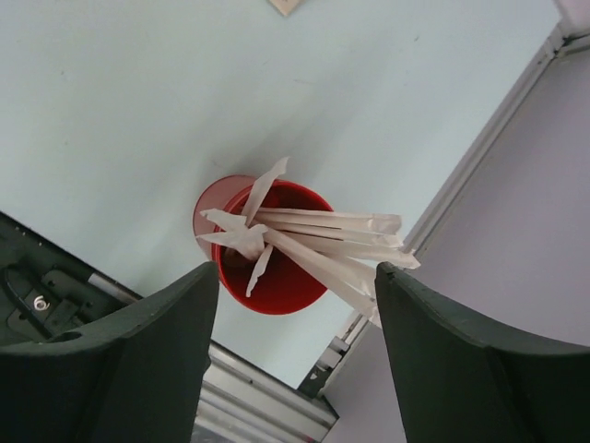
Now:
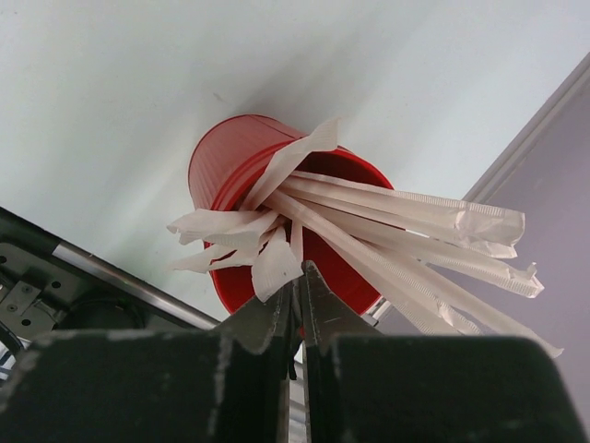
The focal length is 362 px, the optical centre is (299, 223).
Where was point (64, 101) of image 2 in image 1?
[107, 167]
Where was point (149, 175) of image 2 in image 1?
[163, 219]
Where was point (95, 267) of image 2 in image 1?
[117, 291]
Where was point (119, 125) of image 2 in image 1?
[143, 183]
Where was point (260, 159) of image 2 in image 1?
[245, 192]
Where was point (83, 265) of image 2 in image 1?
[109, 289]
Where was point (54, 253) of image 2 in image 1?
[89, 280]
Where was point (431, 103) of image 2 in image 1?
[372, 165]
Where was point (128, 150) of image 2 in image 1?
[149, 201]
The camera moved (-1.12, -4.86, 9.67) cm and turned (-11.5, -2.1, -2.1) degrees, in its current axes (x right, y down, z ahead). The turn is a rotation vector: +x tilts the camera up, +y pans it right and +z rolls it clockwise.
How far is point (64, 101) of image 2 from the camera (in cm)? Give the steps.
In image 1: (107, 167)
Lens distortion: small
Without the rotation = (107, 167) rotated by (11.5, 2.1, 2.1) degrees = (117, 84)
Parallax in x = 117 - 64 = 53 px
Pixels from centre = 117 - 299 = -182 px
Depth = (focal length · move right - pixels from centre · move ahead) / parallax = (362 · (-1.12) - (-182) · 9.67) / 53 = (-405.44 - (-1759.94)) / 53 = 1354.5 / 53 = 25.6 cm
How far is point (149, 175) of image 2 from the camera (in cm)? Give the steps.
In image 1: (163, 219)
Lens distortion: small
Without the rotation = (163, 219) rotated by (11.5, 2.1, 2.1) degrees = (177, 141)
Parallax in y = 141 - 175 = -34 px
Pixels from centre = 141 - 223 = -82 px
Depth = (focal length · move down - pixels from centre · move ahead) / parallax = (362 · (-4.86) - (-82) · 9.67) / (-34) = (-1759.32 - (-792.94)) / (-34) = -966.38 / (-34) = 28.4 cm
